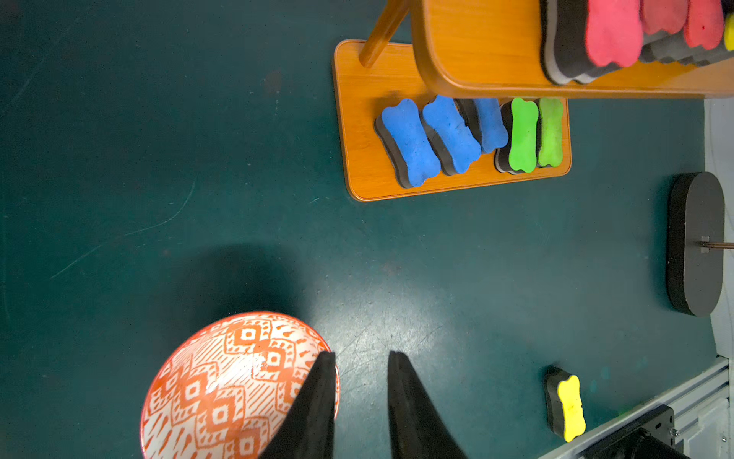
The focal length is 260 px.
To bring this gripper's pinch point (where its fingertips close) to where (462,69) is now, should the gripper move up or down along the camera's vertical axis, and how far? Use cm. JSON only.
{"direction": "up", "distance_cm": 11.0}

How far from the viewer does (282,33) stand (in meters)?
0.21

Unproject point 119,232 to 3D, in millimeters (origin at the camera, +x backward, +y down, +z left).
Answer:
(-182, 7, 173)

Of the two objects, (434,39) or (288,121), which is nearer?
(434,39)

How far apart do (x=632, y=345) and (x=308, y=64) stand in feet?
1.88

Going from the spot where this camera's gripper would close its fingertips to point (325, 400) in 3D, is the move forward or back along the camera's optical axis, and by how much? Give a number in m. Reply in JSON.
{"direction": "back", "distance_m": 0.020}

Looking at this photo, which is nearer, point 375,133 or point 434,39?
point 434,39

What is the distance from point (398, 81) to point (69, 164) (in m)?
0.26

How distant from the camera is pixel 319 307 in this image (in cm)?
23.0

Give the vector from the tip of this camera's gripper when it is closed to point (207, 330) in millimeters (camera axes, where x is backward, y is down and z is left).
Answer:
(-59, 11, 94)

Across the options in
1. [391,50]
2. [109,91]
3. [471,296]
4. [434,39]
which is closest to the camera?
[434,39]

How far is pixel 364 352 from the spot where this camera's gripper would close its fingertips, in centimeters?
16.3

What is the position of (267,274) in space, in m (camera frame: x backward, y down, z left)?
(-0.215, 0.041, 0.080)

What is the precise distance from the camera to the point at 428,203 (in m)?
0.27

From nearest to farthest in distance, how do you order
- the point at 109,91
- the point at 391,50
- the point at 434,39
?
the point at 434,39 → the point at 109,91 → the point at 391,50

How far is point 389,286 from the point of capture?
25.2 cm

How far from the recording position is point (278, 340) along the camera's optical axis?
207 mm

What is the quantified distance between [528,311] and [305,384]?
32.8 cm

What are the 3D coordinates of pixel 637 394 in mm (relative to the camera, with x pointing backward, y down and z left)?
(-395, 249, -423)

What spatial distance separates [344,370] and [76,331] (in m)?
0.20

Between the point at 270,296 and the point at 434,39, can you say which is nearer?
the point at 434,39

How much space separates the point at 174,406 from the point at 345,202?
181 millimetres

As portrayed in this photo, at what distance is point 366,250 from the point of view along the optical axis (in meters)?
0.24

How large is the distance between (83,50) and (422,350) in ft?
1.16

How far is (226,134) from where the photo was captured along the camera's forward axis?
20.2 cm

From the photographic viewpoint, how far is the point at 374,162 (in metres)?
0.24

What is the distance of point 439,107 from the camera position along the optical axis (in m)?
0.23
